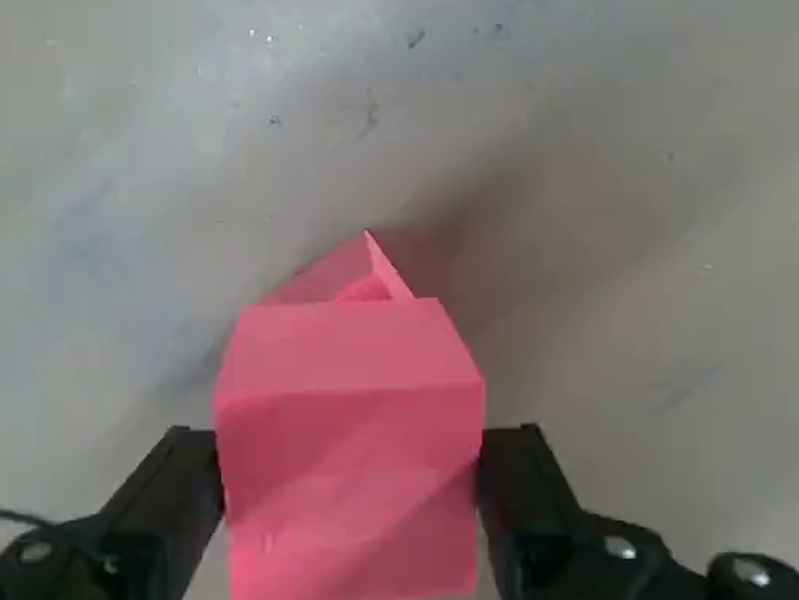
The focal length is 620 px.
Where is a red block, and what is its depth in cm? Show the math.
Pixel: (352, 400)
Edge pixels: (220, 461), (479, 446)
Size in pixels = √((479 − 220)² + (461 − 446)²) = 259 px
Physical size ≈ 5.7 cm
Distance = focal length × physical size ÷ size in pixels = 620 × 5.7 ÷ 259 = 13.6 cm
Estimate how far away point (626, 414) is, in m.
0.28
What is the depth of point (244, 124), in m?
0.24
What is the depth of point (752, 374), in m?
0.28
